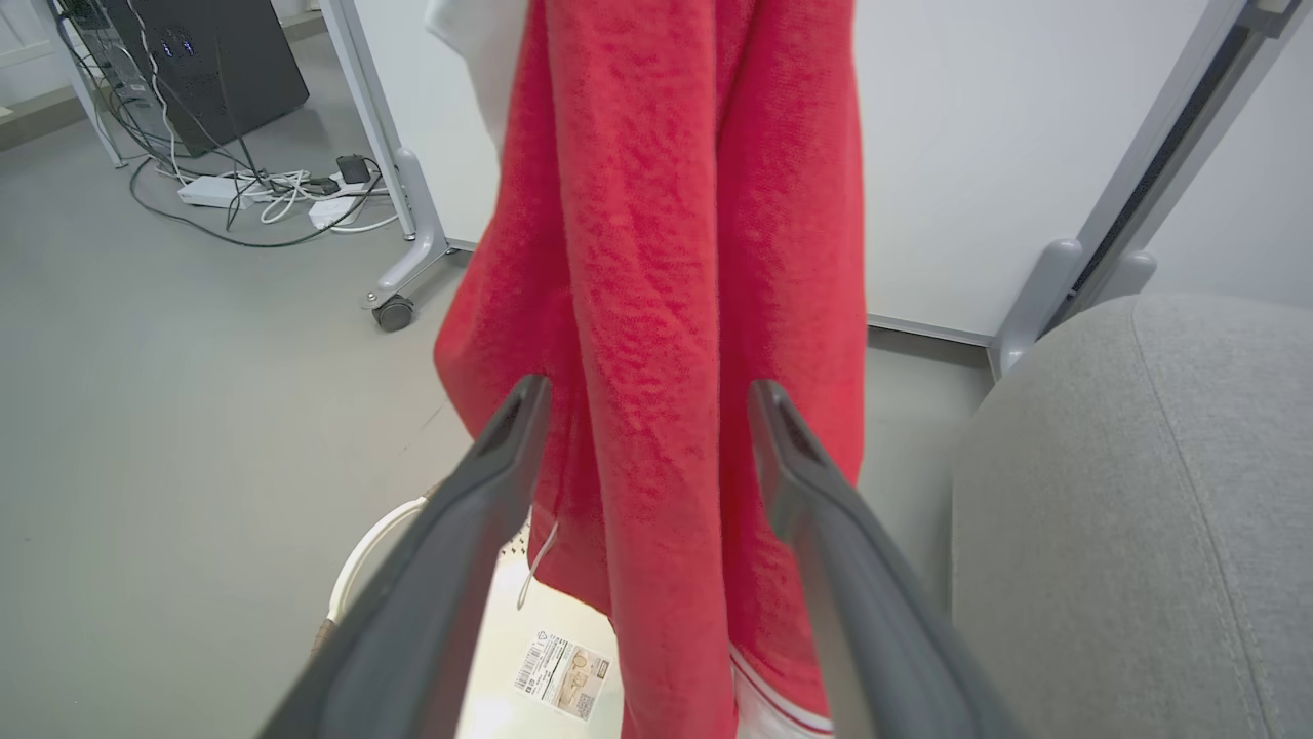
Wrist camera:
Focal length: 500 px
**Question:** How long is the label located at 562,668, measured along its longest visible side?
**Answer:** 81 millimeters.

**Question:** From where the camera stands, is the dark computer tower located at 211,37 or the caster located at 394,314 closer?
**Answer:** The caster.

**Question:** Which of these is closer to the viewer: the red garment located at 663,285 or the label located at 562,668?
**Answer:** The red garment.

